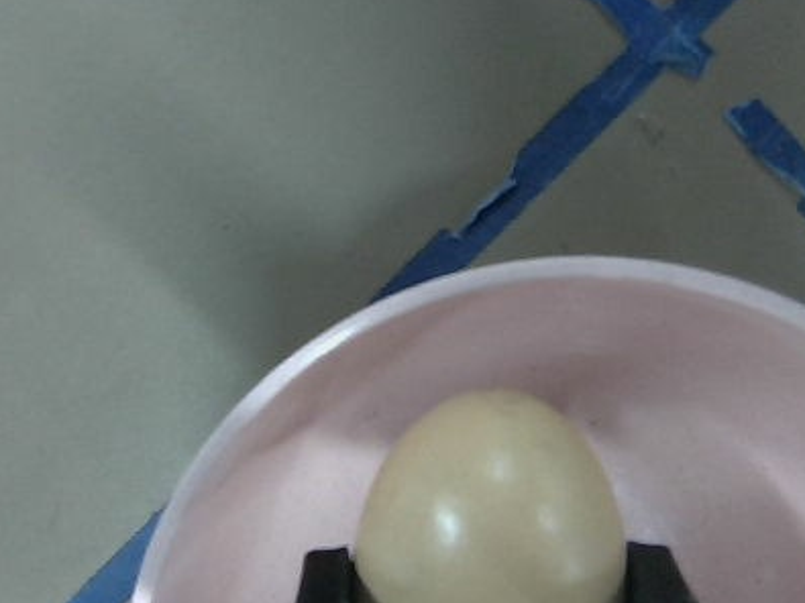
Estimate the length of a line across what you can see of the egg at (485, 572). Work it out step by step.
True size ≈ 4.1 cm
Edges: (357, 572), (622, 572)
Size in the image = 622 − 357 = 265 px
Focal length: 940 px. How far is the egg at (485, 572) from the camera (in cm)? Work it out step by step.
Distance from the camera = focal length × true size ÷ size in the image = 940 × 4.1 ÷ 265 = 14.5 cm
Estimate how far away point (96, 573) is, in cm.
22.3
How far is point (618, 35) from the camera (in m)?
0.20
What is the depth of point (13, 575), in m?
0.22
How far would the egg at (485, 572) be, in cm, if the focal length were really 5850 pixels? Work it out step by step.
Distance from the camera = focal length × true size ÷ size in the image = 5850 × 4.1 ÷ 265 = 90.5 cm
